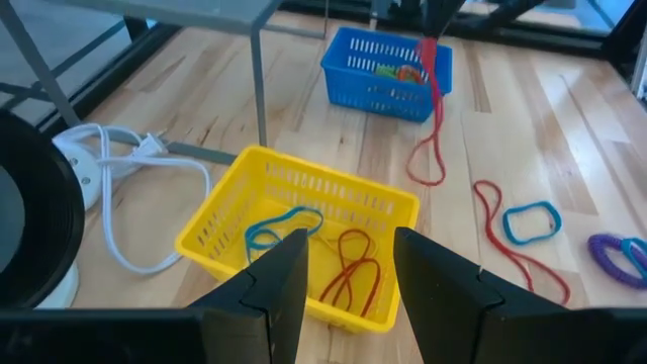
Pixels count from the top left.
tool tip to the yellow bin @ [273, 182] ... 0.20 m
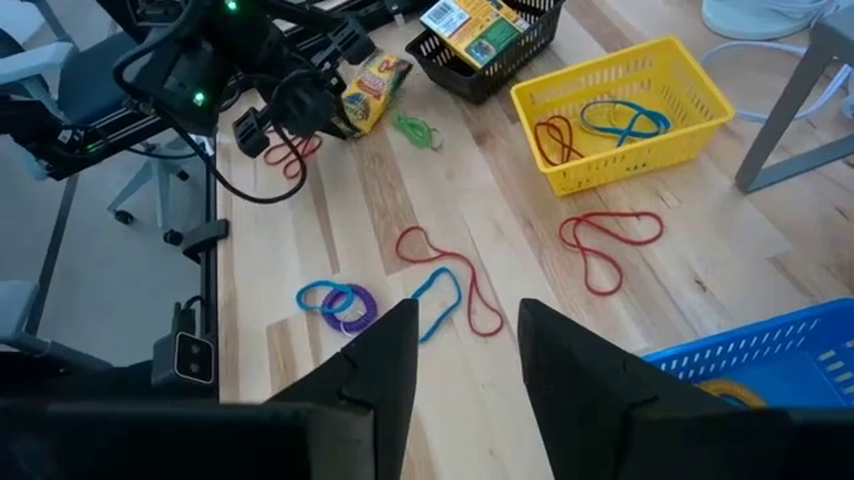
tool tip to the blue bin @ [787, 355] ... 0.30 m
